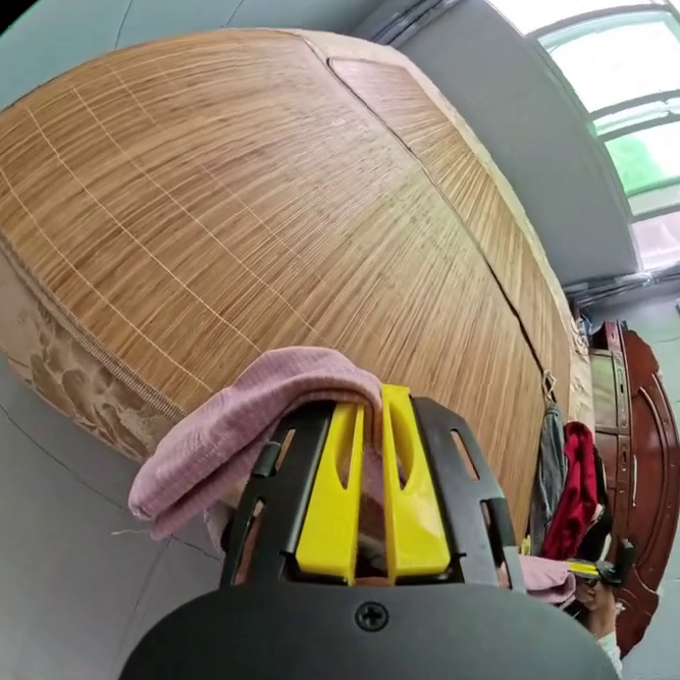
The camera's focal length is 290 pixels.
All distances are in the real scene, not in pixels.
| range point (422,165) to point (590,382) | 1817 mm. |
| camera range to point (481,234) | 840 mm. |
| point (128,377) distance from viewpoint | 238 mm. |
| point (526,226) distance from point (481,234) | 806 mm. |
